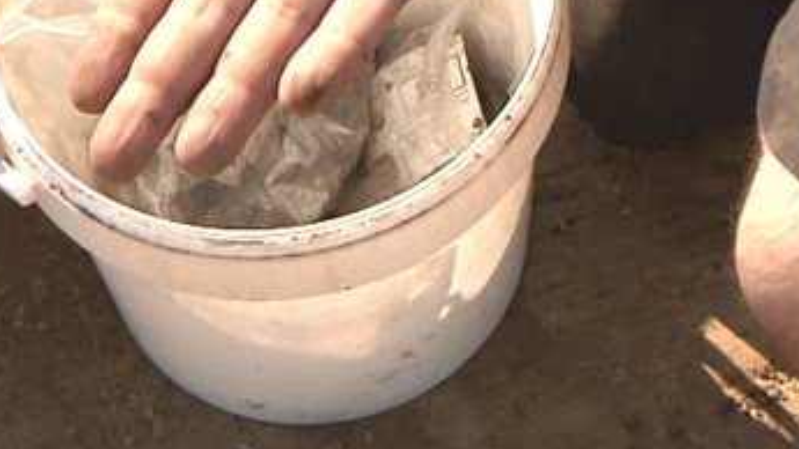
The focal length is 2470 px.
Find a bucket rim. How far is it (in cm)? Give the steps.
Pixel: (332, 227)
Edges: (68, 204), (563, 42)
Apparent size = √((563 − 68)² + (204 − 42)²) = 521 px
Real size ≈ 21.5 cm
Distance = focal length × real size ÷ apparent size = 2470 × 21.5 ÷ 521 = 101.9 cm
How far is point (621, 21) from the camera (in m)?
1.26
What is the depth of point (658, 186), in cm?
128.1
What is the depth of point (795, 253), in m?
1.11
